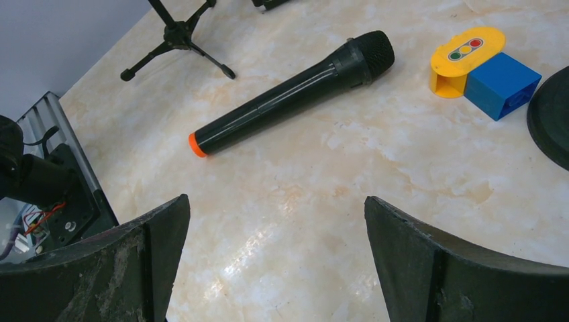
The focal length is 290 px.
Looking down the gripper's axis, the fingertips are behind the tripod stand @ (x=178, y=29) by thirty-four centimetres.
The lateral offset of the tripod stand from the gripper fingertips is fifteen centimetres left.
